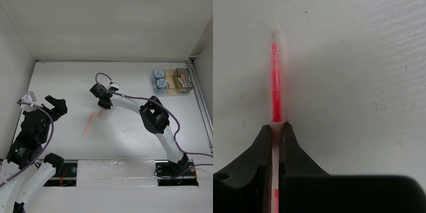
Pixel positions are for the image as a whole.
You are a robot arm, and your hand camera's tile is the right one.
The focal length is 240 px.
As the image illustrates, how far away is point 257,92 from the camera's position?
0.478 feet

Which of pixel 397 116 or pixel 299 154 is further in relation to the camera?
pixel 397 116

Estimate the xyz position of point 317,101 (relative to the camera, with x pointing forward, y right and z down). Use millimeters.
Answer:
(144, -2, -3)

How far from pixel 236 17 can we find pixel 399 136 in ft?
0.384

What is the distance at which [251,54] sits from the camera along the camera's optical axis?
0.452 ft

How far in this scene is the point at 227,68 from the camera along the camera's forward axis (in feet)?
0.465

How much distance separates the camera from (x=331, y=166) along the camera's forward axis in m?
0.158

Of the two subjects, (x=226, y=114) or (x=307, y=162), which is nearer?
(x=307, y=162)

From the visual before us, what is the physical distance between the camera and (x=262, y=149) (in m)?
0.100

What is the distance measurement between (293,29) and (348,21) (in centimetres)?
3.0

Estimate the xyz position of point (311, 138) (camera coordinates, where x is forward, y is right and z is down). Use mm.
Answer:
(153, -5, 20)

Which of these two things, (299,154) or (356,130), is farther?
(356,130)

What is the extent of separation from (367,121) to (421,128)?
0.099ft

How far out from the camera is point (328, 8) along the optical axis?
4.96 inches

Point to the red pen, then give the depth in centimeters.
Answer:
(275, 82), 14.2 centimeters

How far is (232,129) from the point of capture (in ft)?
0.512

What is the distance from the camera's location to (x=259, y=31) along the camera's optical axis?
13.3 cm

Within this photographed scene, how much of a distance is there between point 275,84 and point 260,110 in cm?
2.0
